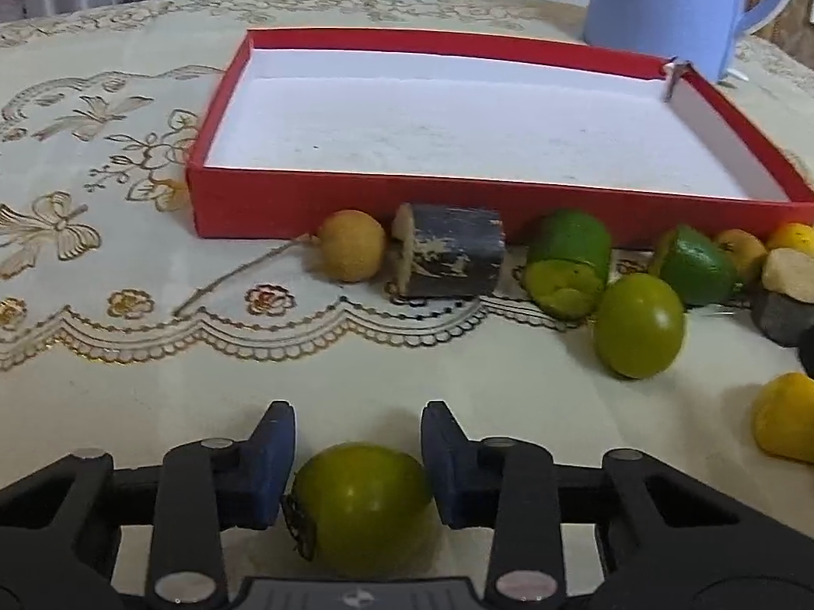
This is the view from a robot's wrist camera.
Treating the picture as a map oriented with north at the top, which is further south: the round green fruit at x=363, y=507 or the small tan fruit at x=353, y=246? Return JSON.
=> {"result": "the round green fruit"}
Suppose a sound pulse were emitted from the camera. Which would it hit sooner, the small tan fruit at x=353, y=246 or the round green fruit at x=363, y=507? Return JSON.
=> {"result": "the round green fruit"}
